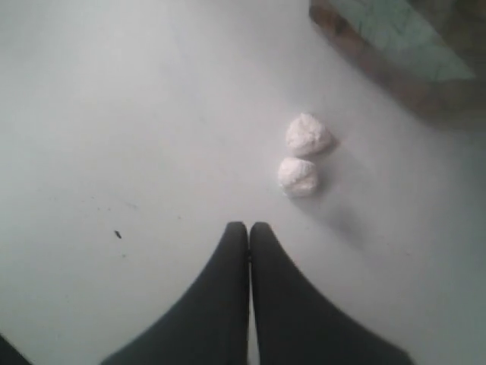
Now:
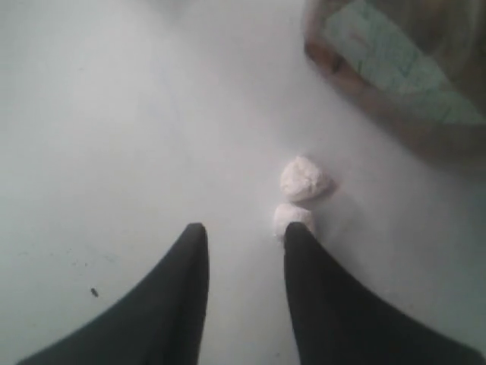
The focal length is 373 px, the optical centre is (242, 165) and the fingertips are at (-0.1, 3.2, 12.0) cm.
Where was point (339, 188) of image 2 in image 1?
[340, 144]
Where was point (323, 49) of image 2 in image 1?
[327, 12]
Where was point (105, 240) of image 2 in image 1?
[128, 189]
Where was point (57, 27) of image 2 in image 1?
out of view
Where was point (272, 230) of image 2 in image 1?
[277, 181]
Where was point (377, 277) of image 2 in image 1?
[374, 226]
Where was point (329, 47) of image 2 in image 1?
[332, 9]
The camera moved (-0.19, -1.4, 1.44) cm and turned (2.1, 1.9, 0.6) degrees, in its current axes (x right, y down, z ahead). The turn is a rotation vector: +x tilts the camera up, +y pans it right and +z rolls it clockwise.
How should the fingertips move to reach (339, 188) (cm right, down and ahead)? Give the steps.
Same point in image 1: (340, 144)
Lens distortion: small
With the camera's turn undone = (340, 144) rotated by (-2.1, -1.9, -0.6) degrees = (327, 157)
Parallax in y = 157 - 188 = -31 px
Pixels from centre = 157 - 165 = -8 px
Depth = (focal length * move down - pixels from centre * move ahead) / parallax = (373 * (-1.4) - (-8) * 1.44) / (-31) = (-522.2 - (-11.52)) / (-31) = -510.68 / (-31) = 16.5 cm
Right of the camera = (x - centre x) * depth / focal length = (339 - 242) * 16.5 / 373 = 4.3 cm
Down from the camera = (y - centre y) * depth / focal length = (188 - 165) * 16.5 / 373 = 1.0 cm
From the fingertips = (right, down, depth) - fingertips = (4.3, 1.0, 16.5) - (-0.1, 3.2, 12.0) = (4.4, -2.2, 4.5) cm
Between the fingers? no
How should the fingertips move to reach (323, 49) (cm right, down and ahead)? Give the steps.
Same point in image 1: (327, 12)
Lens distortion: small
With the camera's turn undone = (327, 12) rotated by (-2.1, -1.9, -0.6) degrees = (311, 28)
Parallax in y = 28 - 49 = -21 px
Pixels from centre = 28 - 165 = -137 px
Depth = (focal length * move down - pixels from centre * move ahead) / parallax = (373 * (-1.4) - (-137) * 1.44) / (-21) = (-522.2 - (-197.28)) / (-21) = -324.92 / (-21) = 15.5 cm
Right of the camera = (x - centre x) * depth / focal length = (323 - 242) * 15.5 / 373 = 3.4 cm
Down from the camera = (y - centre y) * depth / focal length = (49 - 165) * 15.5 / 373 = -4.8 cm
From the fingertips = (right, down, depth) - fingertips = (3.4, -4.8, 15.5) - (-0.1, 3.2, 12.0) = (3.5, -8.0, 3.5) cm
Between the fingers? no
